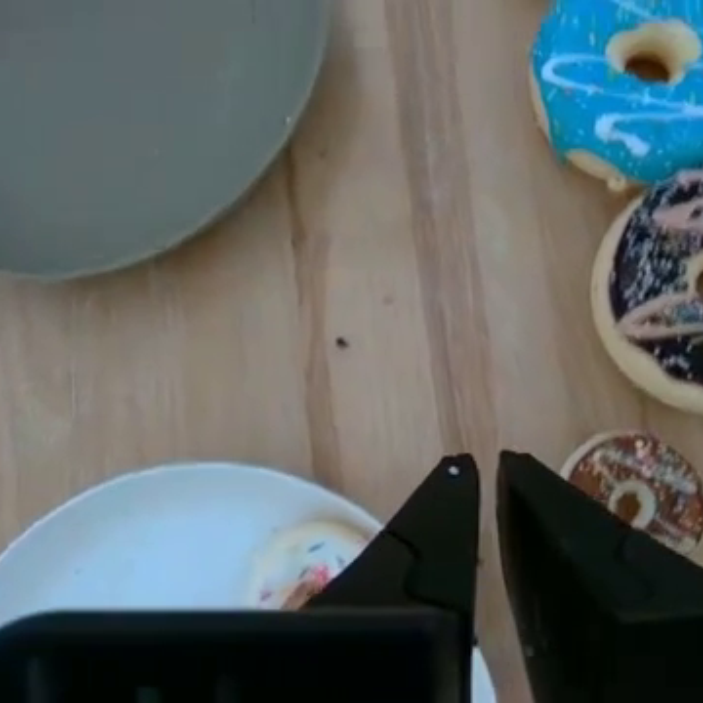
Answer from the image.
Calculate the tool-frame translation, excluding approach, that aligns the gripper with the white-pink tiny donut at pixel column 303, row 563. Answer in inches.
Move 1.9 inches left and 3.0 inches down.
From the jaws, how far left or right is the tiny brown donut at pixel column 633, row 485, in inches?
It comes to 2.3 inches right.
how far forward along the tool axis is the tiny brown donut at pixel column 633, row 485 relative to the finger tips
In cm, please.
Approximately 7.9 centimetres.
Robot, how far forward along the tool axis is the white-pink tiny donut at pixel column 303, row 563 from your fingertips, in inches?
Still 2.9 inches.
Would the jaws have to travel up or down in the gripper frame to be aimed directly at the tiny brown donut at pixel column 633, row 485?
It's down.
